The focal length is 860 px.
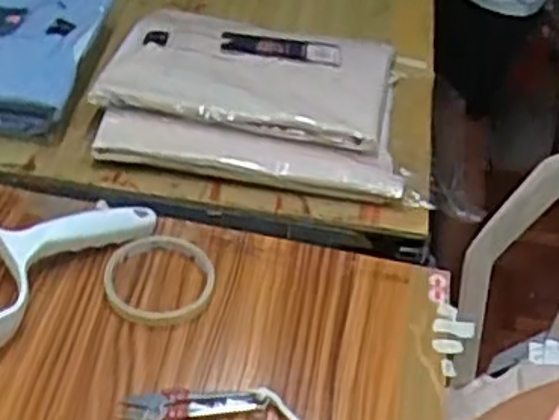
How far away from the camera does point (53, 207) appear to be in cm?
73.6

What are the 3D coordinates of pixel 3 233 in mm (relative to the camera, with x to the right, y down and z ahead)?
(-210, 18, 645)

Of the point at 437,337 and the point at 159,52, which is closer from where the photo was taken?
the point at 437,337

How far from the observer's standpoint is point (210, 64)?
2.673ft

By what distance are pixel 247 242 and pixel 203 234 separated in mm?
38

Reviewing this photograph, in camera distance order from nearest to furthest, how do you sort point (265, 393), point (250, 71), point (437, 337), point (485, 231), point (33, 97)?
1. point (265, 393)
2. point (437, 337)
3. point (33, 97)
4. point (250, 71)
5. point (485, 231)

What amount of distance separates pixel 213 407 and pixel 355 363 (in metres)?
0.11

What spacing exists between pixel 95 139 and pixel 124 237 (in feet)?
0.35

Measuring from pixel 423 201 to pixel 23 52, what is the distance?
393 mm

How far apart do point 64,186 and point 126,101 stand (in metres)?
0.10

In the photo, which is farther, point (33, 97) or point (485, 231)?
point (485, 231)

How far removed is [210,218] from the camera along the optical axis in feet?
2.43

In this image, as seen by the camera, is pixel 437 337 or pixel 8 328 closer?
pixel 8 328

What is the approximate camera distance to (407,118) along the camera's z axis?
2.804 ft

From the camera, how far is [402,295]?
0.70m

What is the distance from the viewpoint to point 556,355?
1119 mm

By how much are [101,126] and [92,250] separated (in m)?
0.13

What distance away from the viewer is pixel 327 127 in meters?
0.75

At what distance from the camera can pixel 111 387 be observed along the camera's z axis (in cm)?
60.3

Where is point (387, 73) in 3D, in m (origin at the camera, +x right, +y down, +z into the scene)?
(0.112, -0.142, 0.895)

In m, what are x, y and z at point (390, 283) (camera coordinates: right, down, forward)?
(0.091, 0.060, 0.705)

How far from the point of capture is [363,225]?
73.7 cm

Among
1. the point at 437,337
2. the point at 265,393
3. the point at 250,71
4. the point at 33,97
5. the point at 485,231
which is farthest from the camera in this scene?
the point at 485,231
